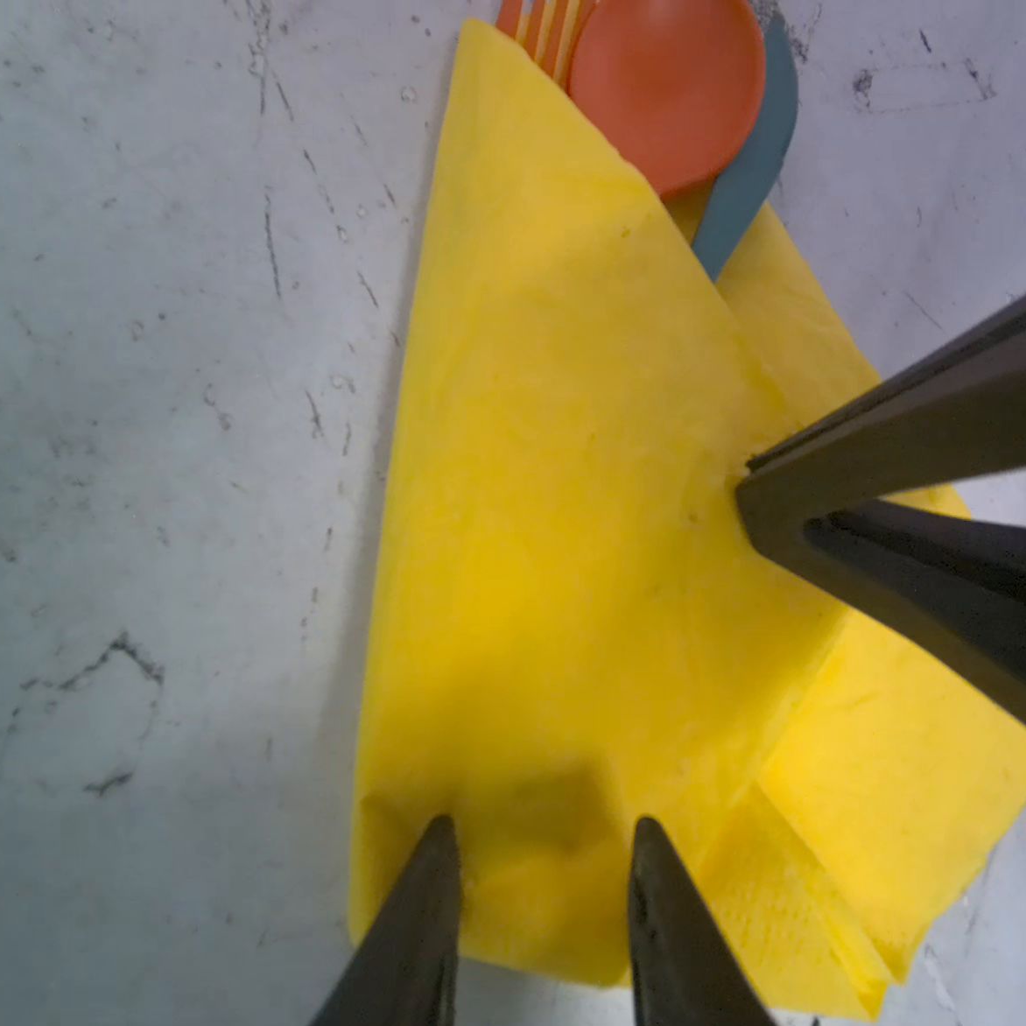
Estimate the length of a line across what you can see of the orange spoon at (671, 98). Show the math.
Real size: about 4.0 cm
Endpoints: (572, 98), (762, 98)
Size in pixels = 762 - 572 = 190 px
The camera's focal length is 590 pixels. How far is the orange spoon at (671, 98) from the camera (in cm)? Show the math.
Distance from the camera = focal length * real size / size in pixels = 590 * 4.0 / 190 = 12.4 cm
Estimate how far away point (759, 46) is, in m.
0.125
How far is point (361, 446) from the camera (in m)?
0.112
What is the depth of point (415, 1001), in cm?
6.4
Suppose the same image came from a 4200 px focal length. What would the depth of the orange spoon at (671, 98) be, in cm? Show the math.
Distance from the camera = focal length * real size / size in pixels = 4200 * 4.0 / 190 = 88.4 cm
